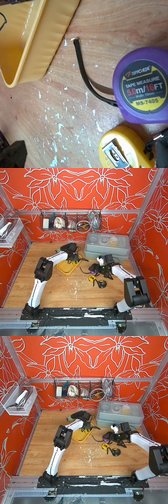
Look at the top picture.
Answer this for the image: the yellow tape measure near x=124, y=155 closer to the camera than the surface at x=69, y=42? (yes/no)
yes
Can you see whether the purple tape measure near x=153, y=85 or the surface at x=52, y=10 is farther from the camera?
the surface at x=52, y=10
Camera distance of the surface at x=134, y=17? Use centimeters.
roughly 14.7 cm
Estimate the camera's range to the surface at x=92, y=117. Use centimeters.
roughly 20.9 cm
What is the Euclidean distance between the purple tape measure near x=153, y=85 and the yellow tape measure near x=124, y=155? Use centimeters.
roughly 8.3 cm
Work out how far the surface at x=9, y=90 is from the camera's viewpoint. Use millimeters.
roughly 472 mm
